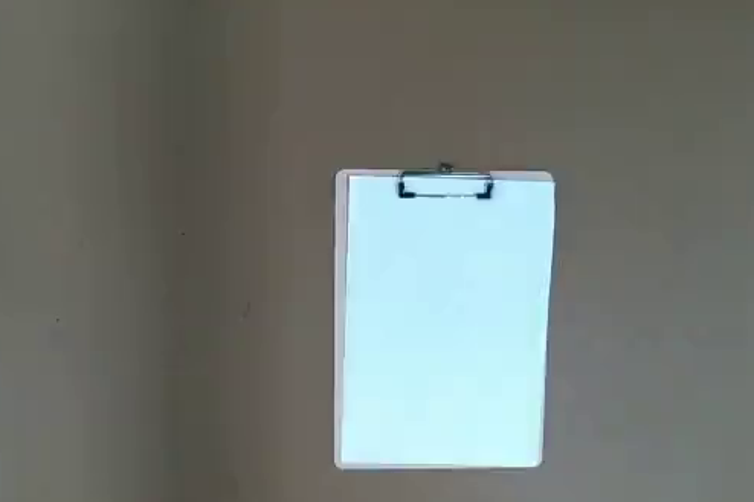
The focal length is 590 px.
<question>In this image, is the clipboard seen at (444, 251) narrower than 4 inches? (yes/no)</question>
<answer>No.</answer>
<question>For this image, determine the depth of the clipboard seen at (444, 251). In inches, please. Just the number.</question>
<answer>23.8</answer>
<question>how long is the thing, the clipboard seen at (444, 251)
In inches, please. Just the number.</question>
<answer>12.3</answer>
